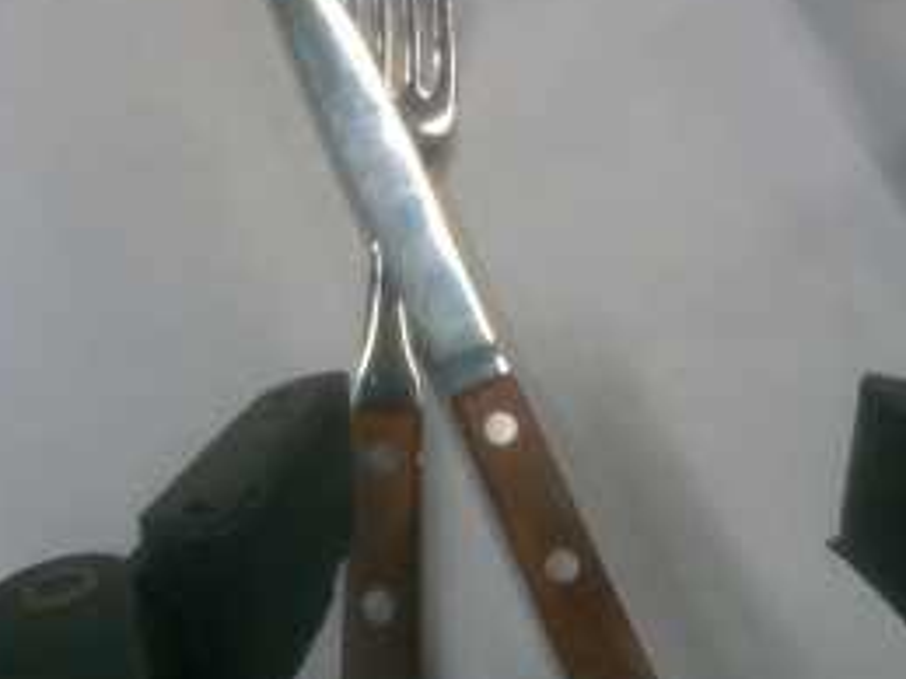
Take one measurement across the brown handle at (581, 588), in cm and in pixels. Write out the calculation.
True size ≈ 1.3 cm
Edge pixels: (541, 608), (607, 576)
Size in the image = sqrt((607 - 541)^2 + (608 - 576)^2) = 73 px
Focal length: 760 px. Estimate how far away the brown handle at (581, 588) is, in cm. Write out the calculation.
Distance = focal length * true size / size in the image = 760 * 1.3 / 73 = 13.5 cm
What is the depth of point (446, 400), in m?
0.153
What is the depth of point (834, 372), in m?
0.156
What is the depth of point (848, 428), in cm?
15.5
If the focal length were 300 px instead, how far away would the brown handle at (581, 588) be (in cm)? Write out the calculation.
Distance = focal length * true size / size in the image = 300 * 1.3 / 73 = 5.3 cm
